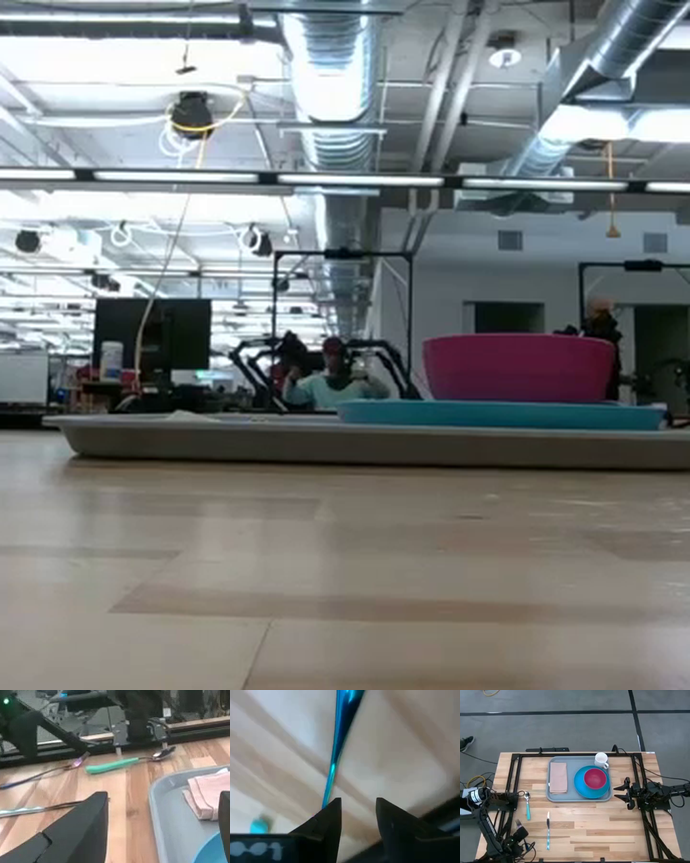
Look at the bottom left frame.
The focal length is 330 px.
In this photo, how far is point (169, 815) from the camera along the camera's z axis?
47.8cm

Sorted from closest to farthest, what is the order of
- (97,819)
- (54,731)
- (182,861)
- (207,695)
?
(97,819)
(182,861)
(54,731)
(207,695)

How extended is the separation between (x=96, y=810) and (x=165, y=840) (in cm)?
34.4

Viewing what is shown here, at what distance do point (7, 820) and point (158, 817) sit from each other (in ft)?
0.847

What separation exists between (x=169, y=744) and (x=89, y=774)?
0.210m

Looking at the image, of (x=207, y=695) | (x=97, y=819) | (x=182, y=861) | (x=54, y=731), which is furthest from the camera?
(x=207, y=695)

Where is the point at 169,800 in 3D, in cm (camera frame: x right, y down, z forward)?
(8.6, 3.6, 51.7)

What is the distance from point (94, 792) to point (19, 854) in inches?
20.96

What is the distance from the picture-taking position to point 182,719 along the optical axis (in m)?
0.856

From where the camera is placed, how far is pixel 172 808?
493 millimetres

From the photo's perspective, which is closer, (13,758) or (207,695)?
(13,758)

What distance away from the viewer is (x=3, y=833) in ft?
1.689

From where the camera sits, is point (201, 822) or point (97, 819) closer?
point (97, 819)

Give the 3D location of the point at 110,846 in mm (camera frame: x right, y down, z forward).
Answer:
(-4, 90, 435)

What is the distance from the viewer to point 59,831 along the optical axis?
0.077 m

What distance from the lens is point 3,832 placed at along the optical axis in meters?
0.518

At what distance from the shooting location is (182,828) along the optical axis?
441mm

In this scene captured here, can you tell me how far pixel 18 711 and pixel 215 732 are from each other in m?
0.440

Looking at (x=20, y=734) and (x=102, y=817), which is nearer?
(x=102, y=817)

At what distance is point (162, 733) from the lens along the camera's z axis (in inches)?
29.46

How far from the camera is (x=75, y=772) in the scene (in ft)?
2.313

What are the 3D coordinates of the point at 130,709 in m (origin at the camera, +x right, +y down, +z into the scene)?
(0.035, -0.153, 0.735)

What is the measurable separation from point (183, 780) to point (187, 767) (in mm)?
75
